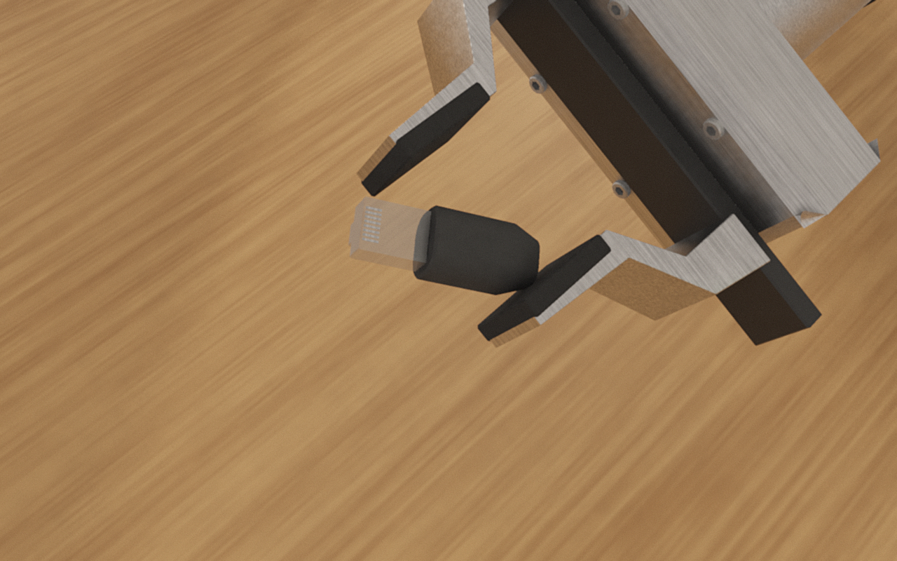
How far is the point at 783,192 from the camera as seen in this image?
0.816 feet

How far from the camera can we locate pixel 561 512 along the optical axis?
30.7 centimetres

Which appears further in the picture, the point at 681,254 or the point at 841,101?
the point at 841,101

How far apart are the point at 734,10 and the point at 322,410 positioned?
0.535 ft

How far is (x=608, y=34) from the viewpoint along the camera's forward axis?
0.257m

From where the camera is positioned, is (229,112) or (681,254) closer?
(681,254)

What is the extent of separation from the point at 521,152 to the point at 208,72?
134mm

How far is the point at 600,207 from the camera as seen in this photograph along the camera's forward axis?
390 millimetres

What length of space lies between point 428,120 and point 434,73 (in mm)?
33

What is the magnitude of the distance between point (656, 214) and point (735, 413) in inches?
3.32

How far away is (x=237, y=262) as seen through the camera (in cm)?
37.7

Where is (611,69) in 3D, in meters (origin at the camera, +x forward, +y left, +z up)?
(0.257, -0.037, 0.048)

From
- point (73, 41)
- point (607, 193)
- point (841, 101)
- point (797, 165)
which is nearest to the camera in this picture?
point (797, 165)

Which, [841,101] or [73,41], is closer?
[841,101]

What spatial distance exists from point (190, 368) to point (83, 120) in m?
0.137

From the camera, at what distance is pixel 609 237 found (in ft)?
0.798

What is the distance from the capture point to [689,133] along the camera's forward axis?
0.258 metres

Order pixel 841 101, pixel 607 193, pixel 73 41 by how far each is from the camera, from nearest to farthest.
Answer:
pixel 607 193, pixel 841 101, pixel 73 41

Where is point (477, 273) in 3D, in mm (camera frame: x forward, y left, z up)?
(236, -6, 1)

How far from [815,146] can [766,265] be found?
29 millimetres

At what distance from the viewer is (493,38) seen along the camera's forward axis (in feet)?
1.511

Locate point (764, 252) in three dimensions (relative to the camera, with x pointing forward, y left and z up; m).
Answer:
(0.259, -0.073, 0.007)

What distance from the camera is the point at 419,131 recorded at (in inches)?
9.08
